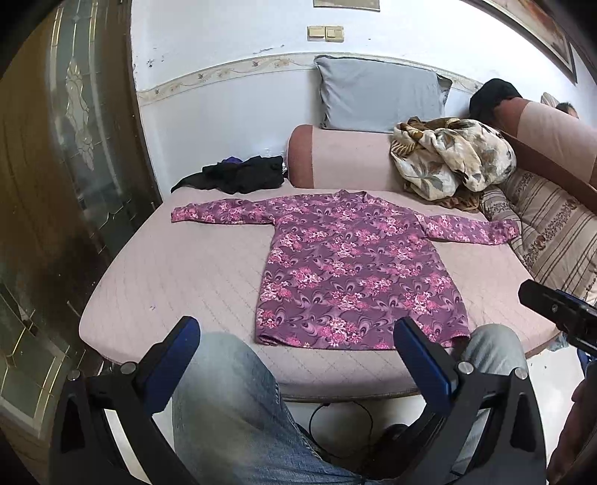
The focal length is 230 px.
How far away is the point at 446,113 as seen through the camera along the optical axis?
2.736 feet

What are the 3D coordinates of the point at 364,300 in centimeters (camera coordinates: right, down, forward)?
(12.5, 9.2, 41.3)

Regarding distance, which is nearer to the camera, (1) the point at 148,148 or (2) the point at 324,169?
(2) the point at 324,169

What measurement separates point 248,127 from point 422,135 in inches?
31.51

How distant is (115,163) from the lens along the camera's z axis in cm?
82.3

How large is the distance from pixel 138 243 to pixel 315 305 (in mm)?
593

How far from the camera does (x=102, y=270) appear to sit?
0.753 meters

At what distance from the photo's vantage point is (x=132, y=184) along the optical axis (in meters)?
0.964

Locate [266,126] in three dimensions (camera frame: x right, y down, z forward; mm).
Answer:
(-154, -608, 1004)

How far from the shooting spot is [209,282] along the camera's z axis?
1.555 ft

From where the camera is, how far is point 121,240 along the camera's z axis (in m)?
0.888

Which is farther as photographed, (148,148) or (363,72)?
(148,148)

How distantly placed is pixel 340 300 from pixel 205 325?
10.09 inches

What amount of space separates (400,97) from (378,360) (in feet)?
3.249

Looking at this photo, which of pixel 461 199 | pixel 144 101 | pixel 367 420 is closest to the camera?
pixel 367 420

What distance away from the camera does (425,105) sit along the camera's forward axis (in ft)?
2.477

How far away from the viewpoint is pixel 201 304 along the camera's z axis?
1.403ft
